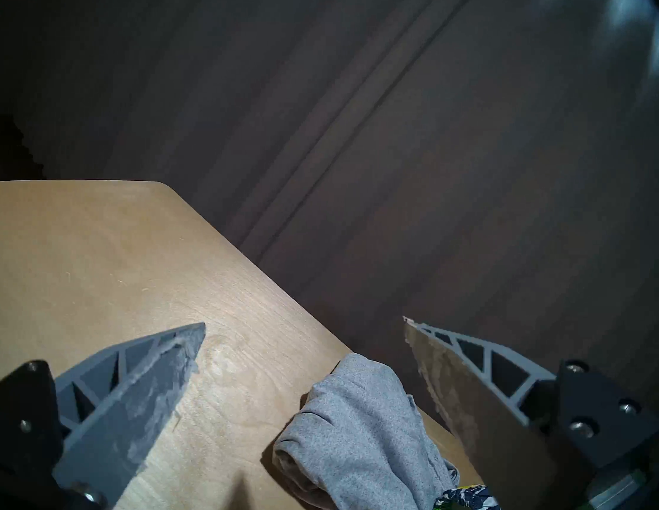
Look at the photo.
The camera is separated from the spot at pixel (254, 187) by 37.0 in.
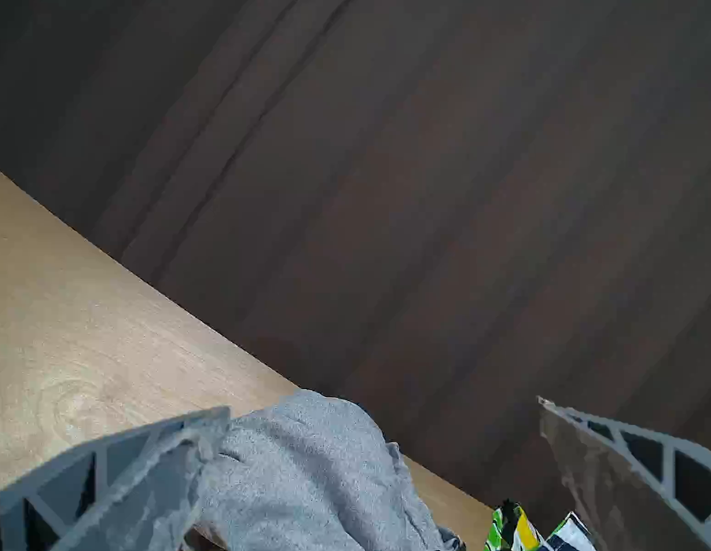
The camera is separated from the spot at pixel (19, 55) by 33.1 in.
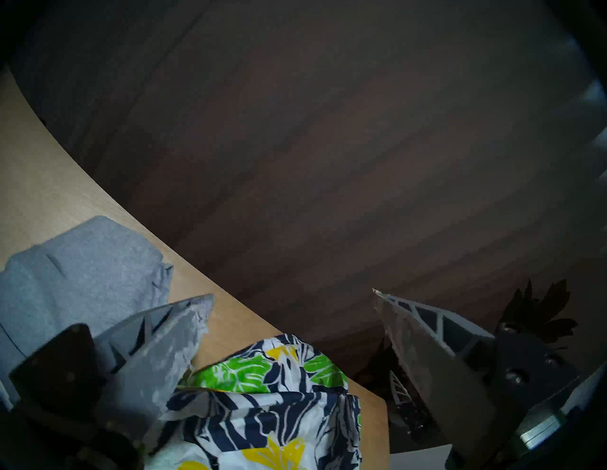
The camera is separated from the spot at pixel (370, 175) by 29.6 in.
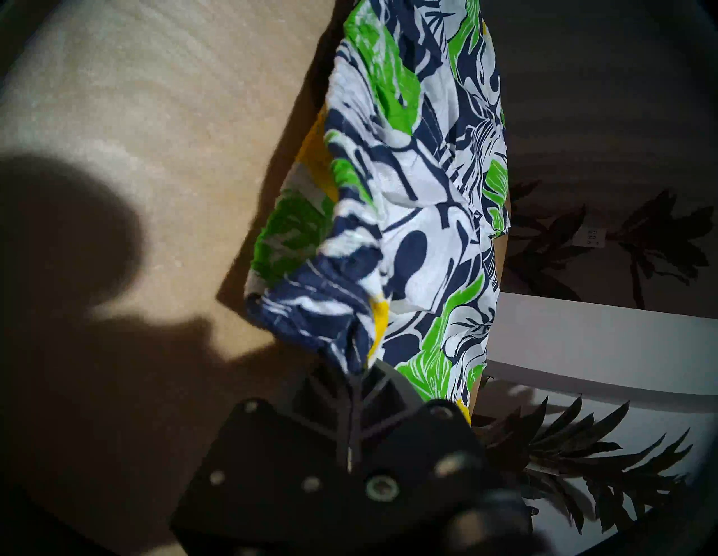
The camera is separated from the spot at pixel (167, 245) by 2.6 in.
